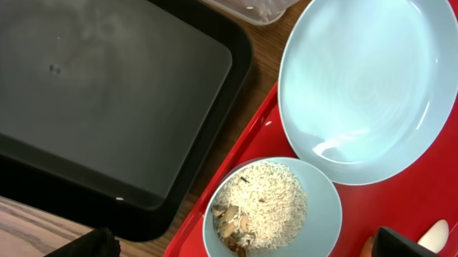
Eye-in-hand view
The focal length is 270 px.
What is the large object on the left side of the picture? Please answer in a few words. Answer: A black rectangular tray
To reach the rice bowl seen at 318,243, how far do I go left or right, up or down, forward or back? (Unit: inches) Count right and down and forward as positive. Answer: +2.7, +4.7, +4.5
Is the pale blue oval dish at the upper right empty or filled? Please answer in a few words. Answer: It is empty
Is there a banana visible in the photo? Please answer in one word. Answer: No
